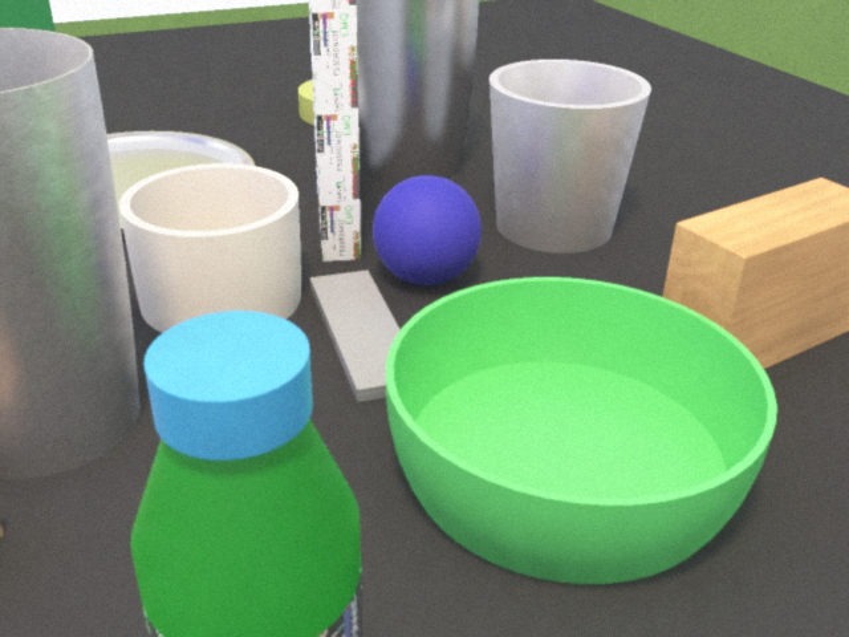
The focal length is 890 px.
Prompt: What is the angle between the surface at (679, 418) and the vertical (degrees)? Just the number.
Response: 90

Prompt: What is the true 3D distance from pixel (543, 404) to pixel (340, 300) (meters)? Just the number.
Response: 0.124

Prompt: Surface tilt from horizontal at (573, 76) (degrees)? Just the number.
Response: 84

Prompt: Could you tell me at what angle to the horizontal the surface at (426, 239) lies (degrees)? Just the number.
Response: 73

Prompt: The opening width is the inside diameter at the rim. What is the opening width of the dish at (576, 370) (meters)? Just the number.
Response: 0.136

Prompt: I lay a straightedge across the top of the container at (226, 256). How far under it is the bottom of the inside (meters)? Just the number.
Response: 0.050

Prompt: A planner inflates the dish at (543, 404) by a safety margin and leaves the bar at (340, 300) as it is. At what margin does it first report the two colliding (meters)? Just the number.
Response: 0.008

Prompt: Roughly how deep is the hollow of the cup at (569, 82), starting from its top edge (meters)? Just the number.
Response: 0.084

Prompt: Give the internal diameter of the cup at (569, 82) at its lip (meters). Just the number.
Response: 0.079

